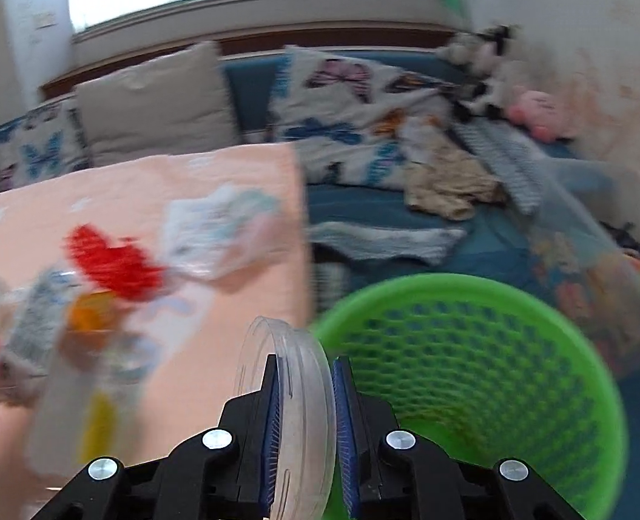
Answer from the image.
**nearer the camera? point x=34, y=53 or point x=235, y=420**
point x=235, y=420

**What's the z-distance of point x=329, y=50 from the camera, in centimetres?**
128.1

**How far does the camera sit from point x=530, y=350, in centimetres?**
30.3

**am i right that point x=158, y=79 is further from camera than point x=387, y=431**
Yes

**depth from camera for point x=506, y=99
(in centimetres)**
97.5

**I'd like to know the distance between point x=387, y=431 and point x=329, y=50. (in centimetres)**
146.6

